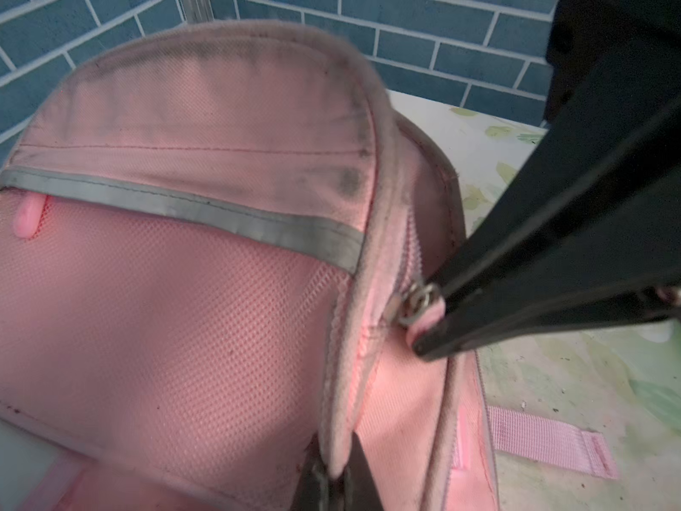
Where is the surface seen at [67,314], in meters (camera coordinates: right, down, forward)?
(-0.128, 0.026, 0.129)

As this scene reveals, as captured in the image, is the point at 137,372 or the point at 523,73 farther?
the point at 523,73

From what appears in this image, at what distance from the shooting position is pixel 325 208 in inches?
3.05

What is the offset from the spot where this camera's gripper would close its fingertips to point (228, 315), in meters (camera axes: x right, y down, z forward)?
(-0.038, -0.036, 0.007)

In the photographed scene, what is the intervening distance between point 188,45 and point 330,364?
4.26 inches

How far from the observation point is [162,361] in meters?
0.106

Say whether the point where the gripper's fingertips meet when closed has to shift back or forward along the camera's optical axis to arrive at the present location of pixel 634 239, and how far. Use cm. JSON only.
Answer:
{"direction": "back", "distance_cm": 3.7}

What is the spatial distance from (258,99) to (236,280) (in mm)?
55

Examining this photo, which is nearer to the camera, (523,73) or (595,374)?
(595,374)

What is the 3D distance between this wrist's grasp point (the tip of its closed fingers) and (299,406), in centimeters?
1.5

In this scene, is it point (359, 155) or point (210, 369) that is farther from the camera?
point (210, 369)

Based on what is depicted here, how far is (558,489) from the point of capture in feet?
0.593

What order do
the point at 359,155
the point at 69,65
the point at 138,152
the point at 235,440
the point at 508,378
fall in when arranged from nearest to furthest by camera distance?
1. the point at 359,155
2. the point at 235,440
3. the point at 138,152
4. the point at 508,378
5. the point at 69,65

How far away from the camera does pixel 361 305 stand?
75 mm

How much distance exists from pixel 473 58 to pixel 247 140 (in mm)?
470

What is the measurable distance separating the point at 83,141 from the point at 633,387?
0.391 m

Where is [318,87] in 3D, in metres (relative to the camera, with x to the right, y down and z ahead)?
(-0.006, -0.043, 0.081)

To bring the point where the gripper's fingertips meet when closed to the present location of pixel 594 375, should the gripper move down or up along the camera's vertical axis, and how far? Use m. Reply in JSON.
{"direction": "down", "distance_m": 0.033}

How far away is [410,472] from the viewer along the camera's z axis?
0.092m

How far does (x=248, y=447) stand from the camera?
0.095 meters

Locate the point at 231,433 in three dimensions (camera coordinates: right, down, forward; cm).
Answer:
(-3.8, 5.9, 9.7)

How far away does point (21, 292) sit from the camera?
0.463 feet

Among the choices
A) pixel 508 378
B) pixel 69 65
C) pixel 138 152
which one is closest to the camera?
pixel 138 152

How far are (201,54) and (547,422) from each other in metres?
0.283

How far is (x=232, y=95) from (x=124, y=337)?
99 millimetres

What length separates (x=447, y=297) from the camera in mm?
81

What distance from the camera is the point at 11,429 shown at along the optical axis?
11.5 centimetres
